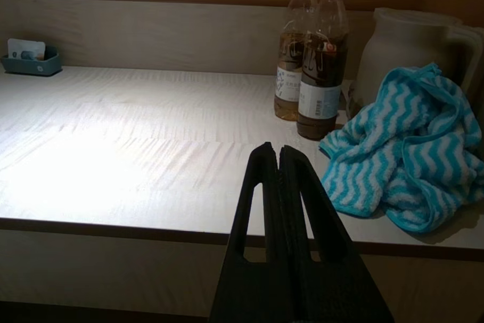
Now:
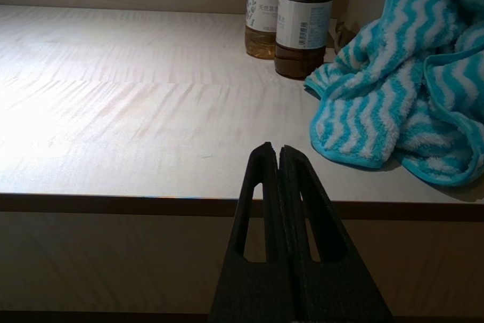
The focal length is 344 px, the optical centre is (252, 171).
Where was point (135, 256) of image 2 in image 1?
[193, 271]
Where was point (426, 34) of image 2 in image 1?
[404, 122]
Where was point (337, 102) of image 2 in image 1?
[341, 164]
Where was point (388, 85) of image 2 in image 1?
[376, 156]
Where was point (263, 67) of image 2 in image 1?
[288, 128]
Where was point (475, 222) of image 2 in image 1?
[436, 259]
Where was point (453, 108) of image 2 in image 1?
[420, 177]
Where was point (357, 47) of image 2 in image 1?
[357, 124]
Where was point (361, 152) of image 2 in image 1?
[355, 204]
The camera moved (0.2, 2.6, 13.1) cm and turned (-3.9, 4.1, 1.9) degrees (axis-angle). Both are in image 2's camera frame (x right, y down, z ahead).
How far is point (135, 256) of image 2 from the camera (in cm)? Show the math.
Same point in image 1: (193, 271)
Lens distortion: small
Without the rotation = (193, 271) rotated by (3.9, -4.1, -1.9) degrees = (172, 250)
Shift in x = 172 - 135 = 37 px
Pixels from centre = 172 - 252 = -80 px
Depth = (focal length × move right - pixels from centre × move ahead) / shift = (344 × 0.2 - (-80) × 13.1) / 37 = (68.8 - (-1048)) / 37 = 1116.8 / 37 = 30.2 cm
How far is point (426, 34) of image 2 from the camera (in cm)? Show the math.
Same point in image 1: (404, 122)
Lens distortion: small
Without the rotation = (404, 122) rotated by (3.9, -4.1, -1.9) degrees = (375, 95)
Shift in y = 95 - 34 = 61 px
Pixels from centre = 95 - 171 = -76 px
Depth = (focal length × move down - pixels from centre × move ahead) / shift = (344 × 2.6 - (-76) × 13.1) / 61 = (894.4 - (-995.6)) / 61 = 1890 / 61 = 31.0 cm
